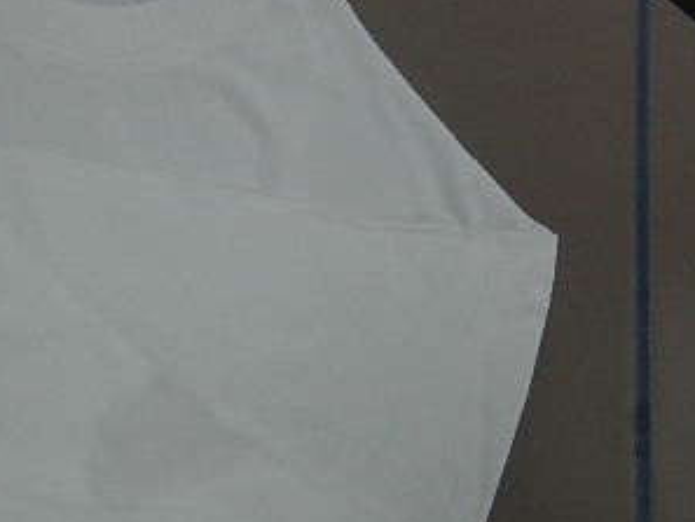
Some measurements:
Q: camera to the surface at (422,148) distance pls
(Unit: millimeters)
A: roughly 483 millimeters
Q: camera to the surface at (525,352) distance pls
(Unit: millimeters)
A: roughly 471 millimeters
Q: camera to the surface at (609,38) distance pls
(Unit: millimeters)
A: roughly 627 millimeters
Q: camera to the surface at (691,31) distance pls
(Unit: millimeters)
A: roughly 697 millimeters
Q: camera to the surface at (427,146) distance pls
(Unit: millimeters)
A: roughly 486 millimeters
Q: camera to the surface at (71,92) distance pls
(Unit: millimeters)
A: roughly 360 millimeters
